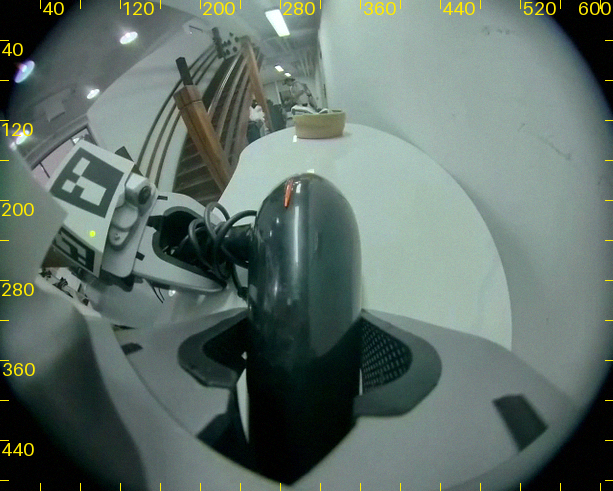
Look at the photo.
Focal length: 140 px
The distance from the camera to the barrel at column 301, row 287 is 3.1 inches.
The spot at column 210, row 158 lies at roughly 40.5 inches from the camera.
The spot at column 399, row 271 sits 5.6 inches from the camera.
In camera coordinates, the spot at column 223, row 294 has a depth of 6.1 inches.
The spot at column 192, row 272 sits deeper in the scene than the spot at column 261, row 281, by 1.3 inches.
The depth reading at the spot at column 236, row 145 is 58.8 inches.
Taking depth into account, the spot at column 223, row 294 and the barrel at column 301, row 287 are 5.1 inches apart.
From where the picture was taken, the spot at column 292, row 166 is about 13.0 inches away.
